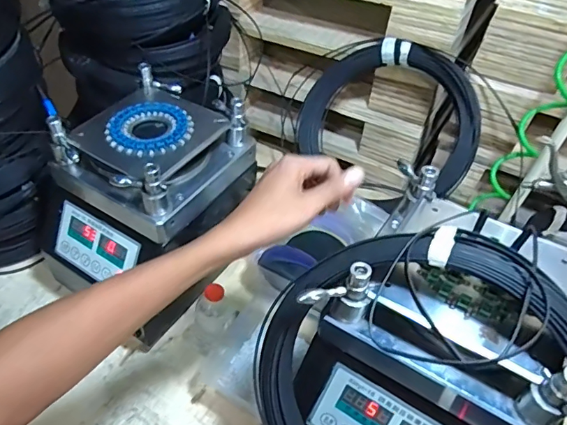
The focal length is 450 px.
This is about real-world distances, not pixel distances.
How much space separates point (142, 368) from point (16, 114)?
0.419 metres

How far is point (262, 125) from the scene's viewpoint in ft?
3.939

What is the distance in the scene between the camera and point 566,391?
37.0 centimetres

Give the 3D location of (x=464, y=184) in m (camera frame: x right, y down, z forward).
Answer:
(0.350, -0.051, 0.958)

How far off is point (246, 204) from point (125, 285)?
13.4 cm

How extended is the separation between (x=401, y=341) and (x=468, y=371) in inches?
2.43

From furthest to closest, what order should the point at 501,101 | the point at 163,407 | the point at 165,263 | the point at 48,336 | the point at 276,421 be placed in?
the point at 501,101 → the point at 163,407 → the point at 276,421 → the point at 165,263 → the point at 48,336

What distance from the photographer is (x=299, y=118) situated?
0.939 m

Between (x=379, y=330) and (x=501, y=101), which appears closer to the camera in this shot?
(x=379, y=330)

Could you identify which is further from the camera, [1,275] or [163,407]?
[1,275]

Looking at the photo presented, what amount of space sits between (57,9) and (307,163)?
667 mm

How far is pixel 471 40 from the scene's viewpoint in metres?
0.969

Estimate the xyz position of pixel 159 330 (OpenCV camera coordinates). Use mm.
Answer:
(-196, 186, 676)

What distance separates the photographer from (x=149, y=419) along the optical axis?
0.582m

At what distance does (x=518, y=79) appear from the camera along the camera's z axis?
82.6cm

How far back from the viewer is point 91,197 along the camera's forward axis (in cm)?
59.5

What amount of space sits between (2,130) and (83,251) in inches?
8.30

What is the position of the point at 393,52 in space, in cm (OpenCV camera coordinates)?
(19.0, -28.3, 86.8)

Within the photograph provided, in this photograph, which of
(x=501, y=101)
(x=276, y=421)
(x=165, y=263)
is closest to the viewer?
(x=165, y=263)

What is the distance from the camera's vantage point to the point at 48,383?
32.7cm

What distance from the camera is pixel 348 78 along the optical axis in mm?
910

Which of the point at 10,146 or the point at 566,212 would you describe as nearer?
the point at 10,146

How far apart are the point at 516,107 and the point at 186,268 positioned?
69.6 cm
